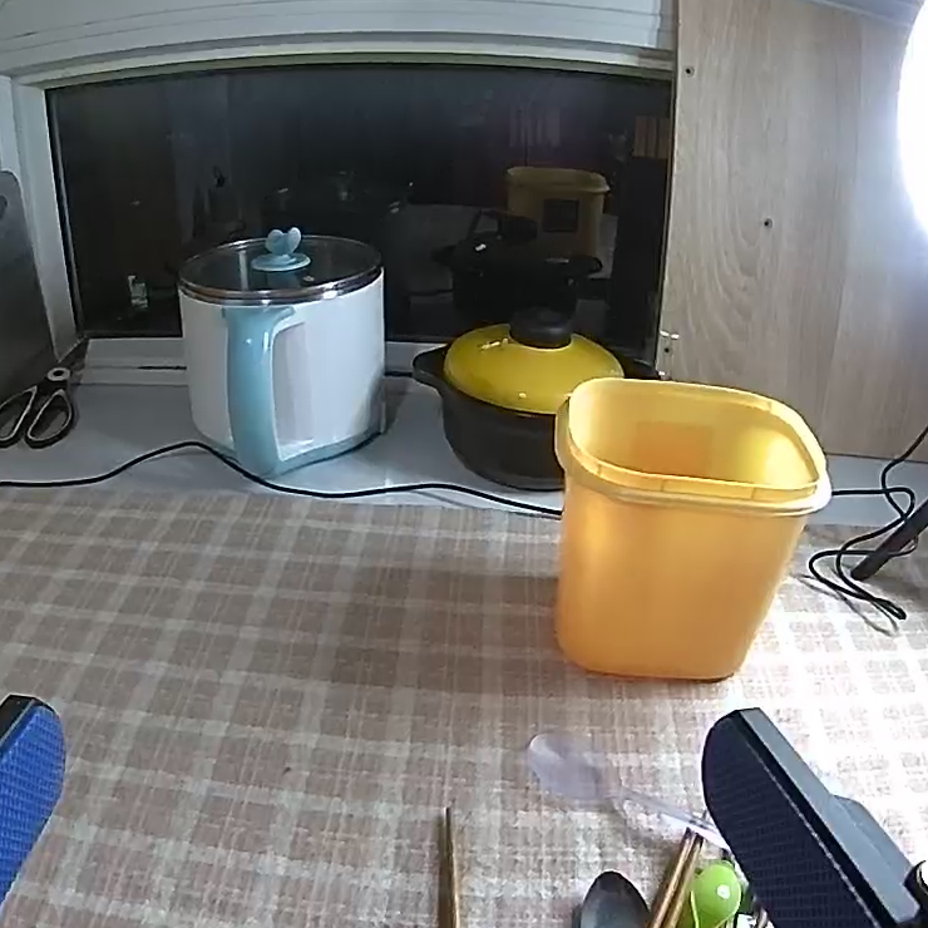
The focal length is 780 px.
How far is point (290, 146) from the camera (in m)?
0.683
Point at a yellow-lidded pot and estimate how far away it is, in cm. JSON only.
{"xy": [528, 384], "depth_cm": 54.7}
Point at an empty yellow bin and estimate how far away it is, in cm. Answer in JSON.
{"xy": [681, 526], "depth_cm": 34.8}
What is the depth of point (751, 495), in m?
0.331
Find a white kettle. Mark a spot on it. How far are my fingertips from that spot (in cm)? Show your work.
Where the fingertips would meet: pixel (373, 693), depth ≈ 13.1 cm
White kettle: pixel (287, 351), depth ≈ 55.4 cm
Forward = object depth - fingertip depth = 55.4 - 13.1 = 42.3 cm
Right of the fingertips ≈ -6.3 cm
Down from the fingertips ≈ -13.6 cm
Distance = sqrt(forward^2 + right^2 + down^2) = sqrt(42.3^2 + (-6.3)^2 + (-13.6)^2) = 44.9 cm
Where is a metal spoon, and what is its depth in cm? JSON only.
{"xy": [610, 919], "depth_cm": 29.2}
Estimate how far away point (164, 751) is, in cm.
37.9
